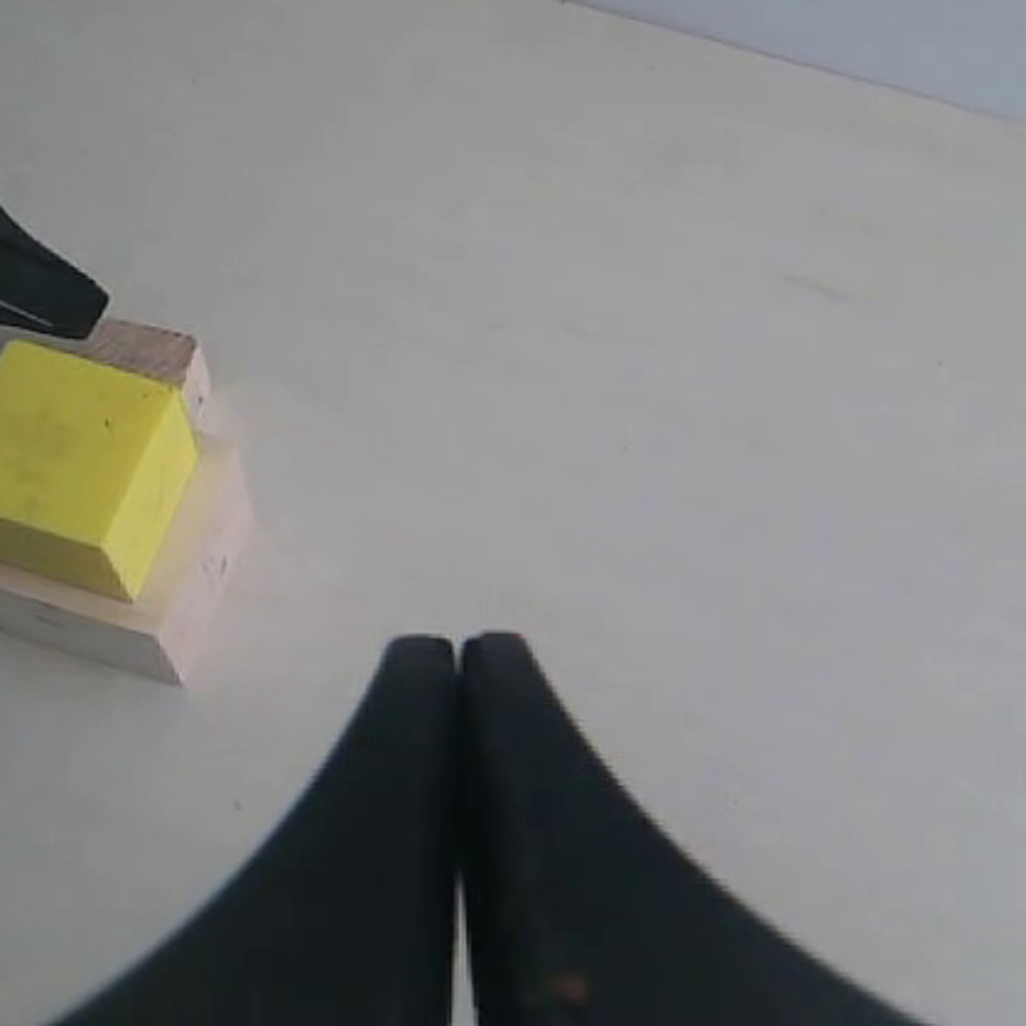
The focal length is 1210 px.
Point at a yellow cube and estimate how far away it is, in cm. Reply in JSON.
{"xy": [67, 467], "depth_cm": 39.3}
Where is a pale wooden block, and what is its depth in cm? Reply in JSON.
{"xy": [148, 634], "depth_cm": 43.4}
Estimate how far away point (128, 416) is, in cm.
40.3
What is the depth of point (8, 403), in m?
0.402
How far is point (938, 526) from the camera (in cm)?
54.9
